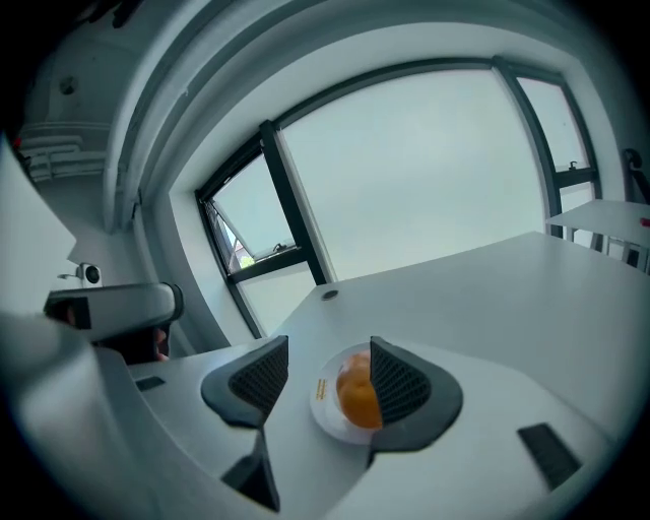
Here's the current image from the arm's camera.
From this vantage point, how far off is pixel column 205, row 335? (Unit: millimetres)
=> 1300 millimetres
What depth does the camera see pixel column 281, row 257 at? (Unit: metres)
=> 1.002 metres
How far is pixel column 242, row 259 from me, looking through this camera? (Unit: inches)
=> 55.1 inches
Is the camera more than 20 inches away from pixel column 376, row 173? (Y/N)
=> Y
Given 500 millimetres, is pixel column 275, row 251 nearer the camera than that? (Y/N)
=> N
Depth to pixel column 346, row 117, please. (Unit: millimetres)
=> 674 millimetres
